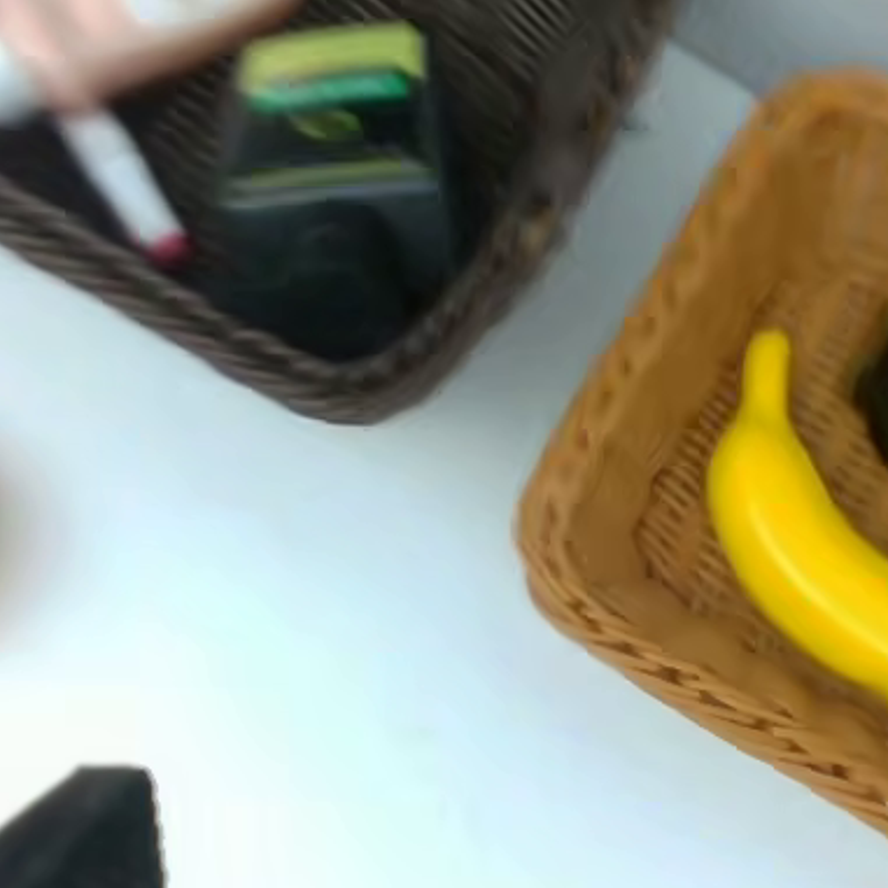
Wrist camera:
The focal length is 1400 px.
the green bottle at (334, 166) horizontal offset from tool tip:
Left 7.6cm.
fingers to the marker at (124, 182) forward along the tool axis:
34.6cm.
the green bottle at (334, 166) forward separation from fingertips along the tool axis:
31.6cm.
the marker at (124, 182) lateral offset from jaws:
Left 14.7cm.
